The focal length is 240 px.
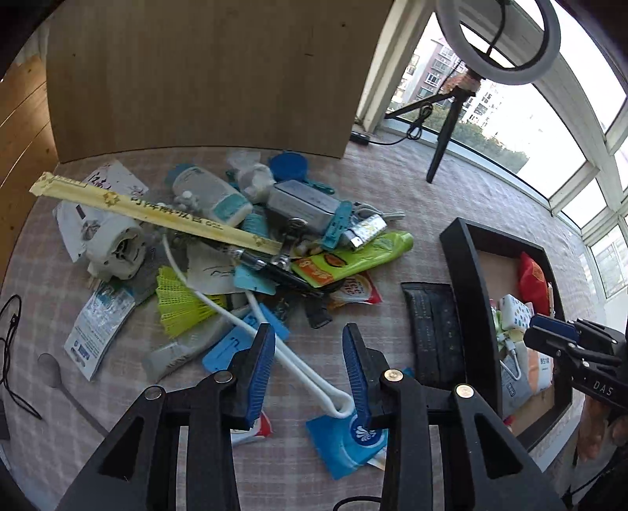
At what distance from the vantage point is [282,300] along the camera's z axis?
0.215m

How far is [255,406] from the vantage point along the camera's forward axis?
70 mm

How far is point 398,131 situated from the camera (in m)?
0.425

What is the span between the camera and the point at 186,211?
182mm

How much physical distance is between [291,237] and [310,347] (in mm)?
104

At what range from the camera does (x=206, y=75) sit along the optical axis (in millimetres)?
220

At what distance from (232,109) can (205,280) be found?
24.1 cm

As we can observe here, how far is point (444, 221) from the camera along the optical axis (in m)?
0.339

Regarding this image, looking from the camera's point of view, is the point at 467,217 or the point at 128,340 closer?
the point at 128,340

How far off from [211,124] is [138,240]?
0.654ft

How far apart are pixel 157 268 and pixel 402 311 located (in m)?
0.261

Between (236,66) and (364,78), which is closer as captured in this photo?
(236,66)

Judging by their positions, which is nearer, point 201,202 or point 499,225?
point 201,202

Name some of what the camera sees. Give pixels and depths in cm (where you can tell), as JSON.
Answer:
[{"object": "white cord", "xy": [297, 372]}, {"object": "wooden board", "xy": [204, 74], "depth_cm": 21.8}, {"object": "blue wipes packet", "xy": [345, 444], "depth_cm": 16.8}]

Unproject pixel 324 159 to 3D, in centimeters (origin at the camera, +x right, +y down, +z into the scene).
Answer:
(2.1, -16.2, 34.0)

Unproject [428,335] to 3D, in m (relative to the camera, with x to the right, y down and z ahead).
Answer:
(0.126, 0.074, 0.229)

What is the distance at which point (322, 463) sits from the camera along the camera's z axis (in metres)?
0.165

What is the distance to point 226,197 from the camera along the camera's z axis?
0.203 metres
